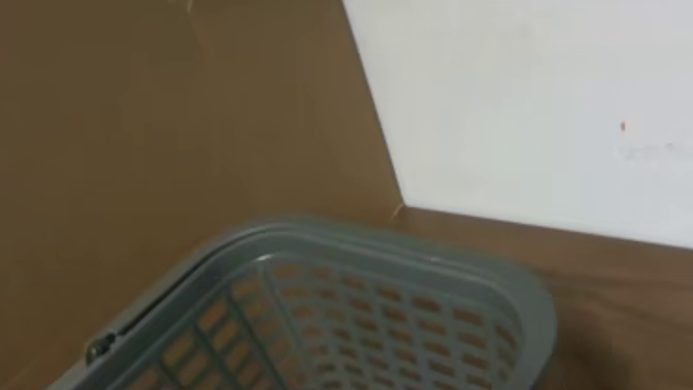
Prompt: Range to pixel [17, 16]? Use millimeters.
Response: 509mm

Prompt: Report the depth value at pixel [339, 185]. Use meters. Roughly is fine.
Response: 0.84m

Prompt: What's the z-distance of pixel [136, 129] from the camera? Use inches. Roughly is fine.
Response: 24in

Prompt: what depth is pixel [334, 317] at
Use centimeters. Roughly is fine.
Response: 53cm

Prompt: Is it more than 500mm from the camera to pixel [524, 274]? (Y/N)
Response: N

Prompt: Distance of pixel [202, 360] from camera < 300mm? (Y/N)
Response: N

